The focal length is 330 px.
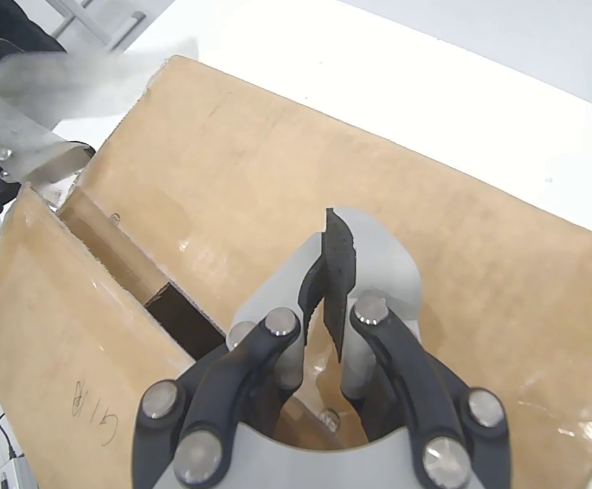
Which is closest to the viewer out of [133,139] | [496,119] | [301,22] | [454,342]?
[454,342]

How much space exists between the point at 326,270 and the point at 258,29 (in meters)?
0.478

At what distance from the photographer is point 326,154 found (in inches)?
6.19

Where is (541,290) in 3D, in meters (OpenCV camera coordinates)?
(0.084, 0.016, 0.103)

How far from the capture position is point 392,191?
0.450 ft

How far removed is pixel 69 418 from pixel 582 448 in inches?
8.35

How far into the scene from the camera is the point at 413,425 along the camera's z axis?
61 mm

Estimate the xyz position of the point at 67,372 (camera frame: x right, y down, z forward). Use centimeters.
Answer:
(-11.5, 6.4, 17.4)

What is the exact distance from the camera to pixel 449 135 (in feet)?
0.988

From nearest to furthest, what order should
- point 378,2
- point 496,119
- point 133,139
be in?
1. point 133,139
2. point 496,119
3. point 378,2

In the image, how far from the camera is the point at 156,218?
185mm

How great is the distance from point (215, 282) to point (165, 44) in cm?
54.9

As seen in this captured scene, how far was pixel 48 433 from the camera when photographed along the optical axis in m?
0.172

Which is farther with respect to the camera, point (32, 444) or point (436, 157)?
point (436, 157)

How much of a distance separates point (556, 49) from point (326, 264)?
1.253 m

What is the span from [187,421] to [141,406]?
1.4cm

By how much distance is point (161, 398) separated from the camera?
2.87 inches

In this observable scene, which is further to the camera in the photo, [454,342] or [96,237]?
[96,237]

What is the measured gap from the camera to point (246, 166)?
174mm

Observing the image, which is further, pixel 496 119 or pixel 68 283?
pixel 496 119

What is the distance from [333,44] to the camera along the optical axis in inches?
15.66

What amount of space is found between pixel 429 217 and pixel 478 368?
0.058m

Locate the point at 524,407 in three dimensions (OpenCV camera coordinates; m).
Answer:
(0.071, 0.052, 0.094)
